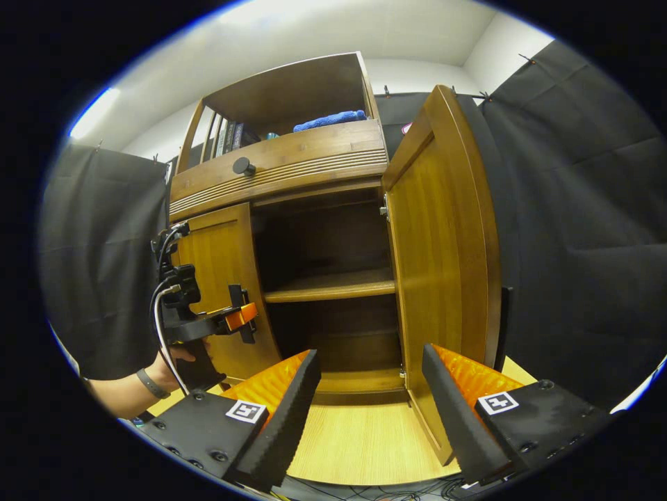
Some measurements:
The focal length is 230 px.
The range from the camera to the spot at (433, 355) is 11.0 centimetres.
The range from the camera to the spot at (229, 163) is 40.0 centimetres.
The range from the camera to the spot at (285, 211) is 52.3 centimetres.
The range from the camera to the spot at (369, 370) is 41.6 centimetres.
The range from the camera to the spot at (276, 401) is 7.6 centimetres.
